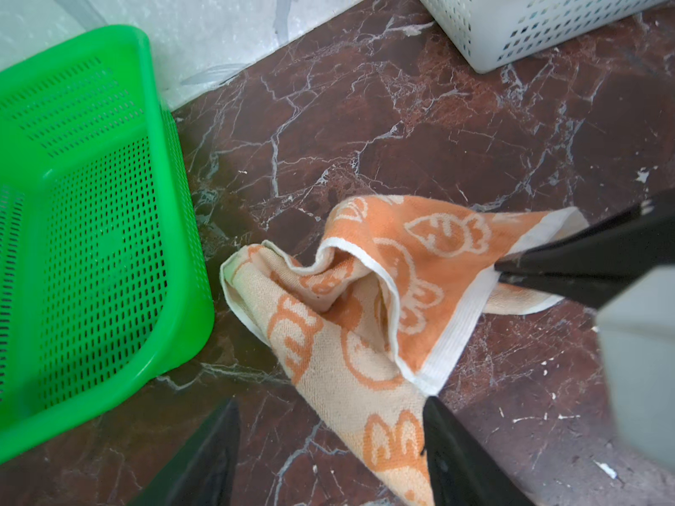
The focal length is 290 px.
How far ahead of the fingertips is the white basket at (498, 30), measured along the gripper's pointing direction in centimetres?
26.0cm
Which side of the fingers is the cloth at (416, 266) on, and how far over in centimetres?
5.7cm to the right
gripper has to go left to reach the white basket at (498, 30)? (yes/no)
No
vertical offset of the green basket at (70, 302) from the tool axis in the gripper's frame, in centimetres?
8.9cm down
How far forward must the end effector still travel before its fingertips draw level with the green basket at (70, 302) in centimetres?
18.4cm
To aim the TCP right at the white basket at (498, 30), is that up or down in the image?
Up
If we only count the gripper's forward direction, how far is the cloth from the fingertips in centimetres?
10.1cm
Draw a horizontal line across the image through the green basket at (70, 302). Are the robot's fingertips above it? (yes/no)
No
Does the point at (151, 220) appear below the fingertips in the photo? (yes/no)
No
